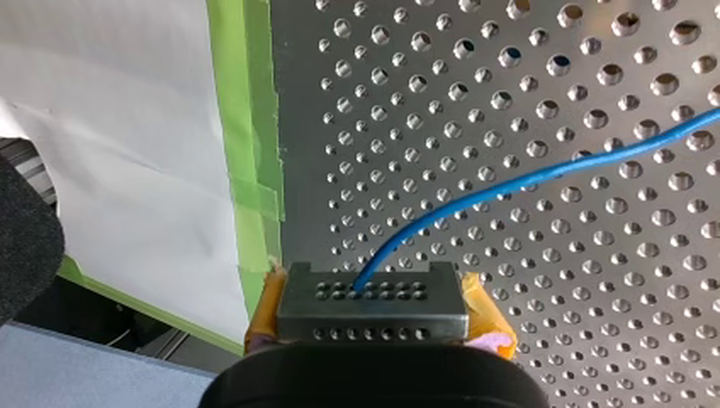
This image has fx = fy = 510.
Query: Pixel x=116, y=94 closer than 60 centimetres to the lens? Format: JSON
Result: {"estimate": true}
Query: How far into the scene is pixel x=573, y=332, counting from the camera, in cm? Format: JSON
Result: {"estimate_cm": 29.7}
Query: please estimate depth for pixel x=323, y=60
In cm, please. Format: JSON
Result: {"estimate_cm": 26.1}
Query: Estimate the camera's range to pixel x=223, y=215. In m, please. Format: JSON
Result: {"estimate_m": 0.380}
